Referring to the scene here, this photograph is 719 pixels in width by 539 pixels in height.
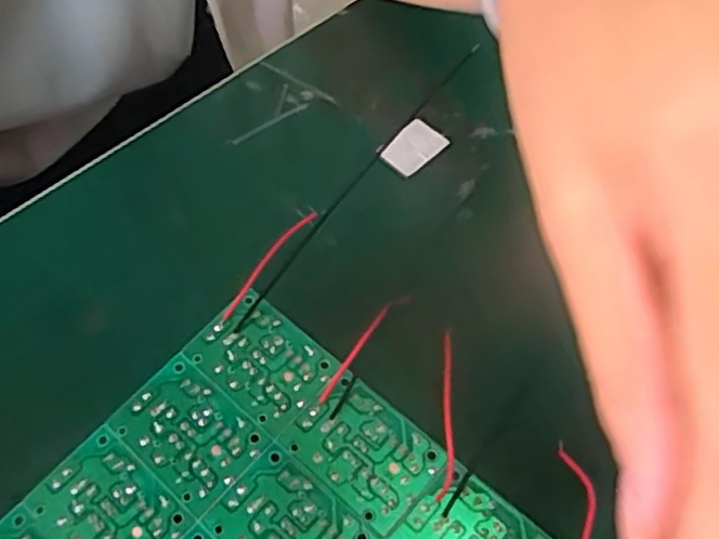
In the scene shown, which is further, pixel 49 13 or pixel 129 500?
pixel 49 13

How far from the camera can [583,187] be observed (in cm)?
11.3

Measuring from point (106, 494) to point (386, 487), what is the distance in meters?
0.067

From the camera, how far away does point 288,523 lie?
16.3cm

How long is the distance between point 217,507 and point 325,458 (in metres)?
0.028

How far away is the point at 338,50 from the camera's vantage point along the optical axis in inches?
10.13

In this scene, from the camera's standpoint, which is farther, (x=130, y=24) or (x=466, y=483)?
(x=130, y=24)

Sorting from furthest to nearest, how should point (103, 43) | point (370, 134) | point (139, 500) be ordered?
1. point (103, 43)
2. point (370, 134)
3. point (139, 500)

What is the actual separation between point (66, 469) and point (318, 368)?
6.6 cm

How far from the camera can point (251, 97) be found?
245 millimetres

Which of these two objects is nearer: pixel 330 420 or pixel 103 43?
pixel 330 420

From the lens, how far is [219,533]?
0.162 m

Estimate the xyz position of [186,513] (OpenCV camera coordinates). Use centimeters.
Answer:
(-4.1, 5.7, 16.4)

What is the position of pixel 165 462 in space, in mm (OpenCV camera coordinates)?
(-47, 47, 169)

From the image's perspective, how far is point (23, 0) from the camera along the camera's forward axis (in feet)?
0.812

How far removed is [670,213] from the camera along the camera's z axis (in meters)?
0.092

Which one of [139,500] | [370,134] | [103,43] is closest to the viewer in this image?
[139,500]

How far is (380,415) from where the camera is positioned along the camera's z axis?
17.6cm

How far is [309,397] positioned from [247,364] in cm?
1.8

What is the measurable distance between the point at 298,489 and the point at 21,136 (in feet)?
0.820

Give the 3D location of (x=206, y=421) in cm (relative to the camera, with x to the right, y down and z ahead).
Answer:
(-3.8, 3.8, 17.4)

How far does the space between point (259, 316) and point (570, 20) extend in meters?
0.109

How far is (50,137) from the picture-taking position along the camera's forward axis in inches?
13.73
